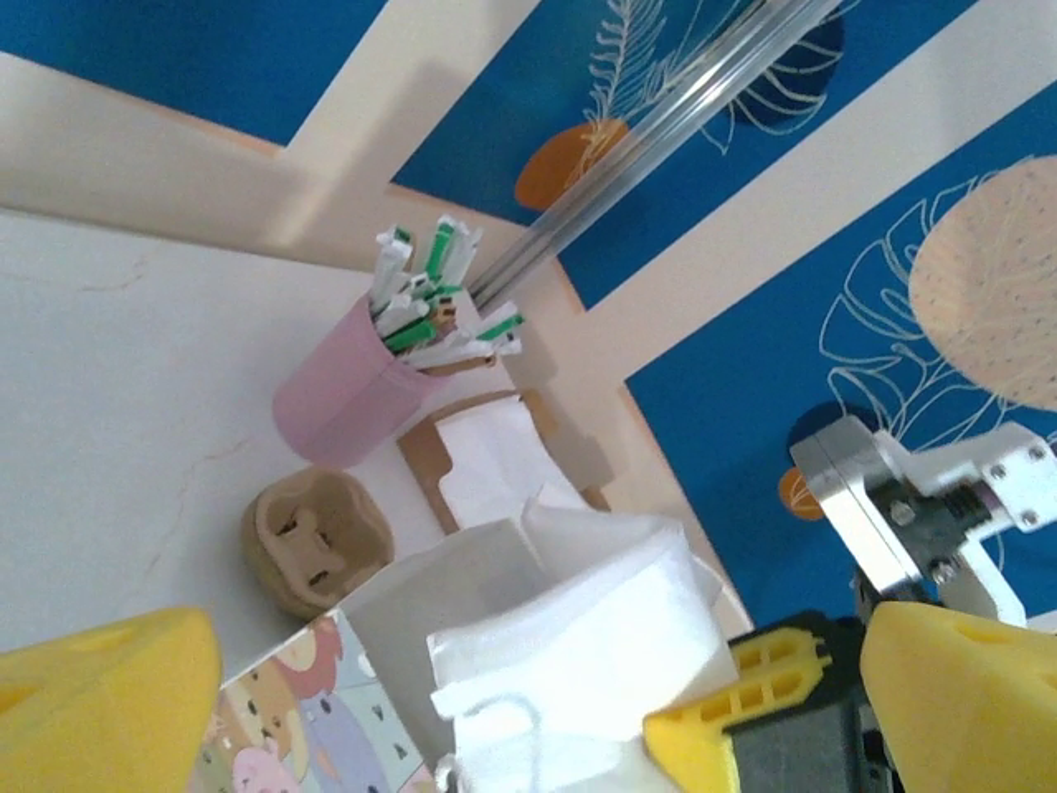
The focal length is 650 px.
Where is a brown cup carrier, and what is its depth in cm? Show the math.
Pixel: (317, 537)
Edges: (258, 579), (367, 494)
Size in pixels = √((367 - 258)² + (579 - 494)²) = 138 px
Actual size ≈ 10.7 cm
Distance from the camera = focal length × actual size / size in pixels = 650 × 10.7 / 138 = 50.4 cm
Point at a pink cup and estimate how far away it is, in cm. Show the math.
Pixel: (350, 395)
Edges: (311, 354), (390, 434)
Size in pixels = √((390 - 311)² + (434 - 354)²) = 112 px
Actual size ≈ 9.7 cm
Distance from the camera = focal length × actual size / size in pixels = 650 × 9.7 / 112 = 56.3 cm
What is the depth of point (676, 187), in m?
0.812
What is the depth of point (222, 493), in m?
0.514
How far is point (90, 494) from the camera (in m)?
0.444
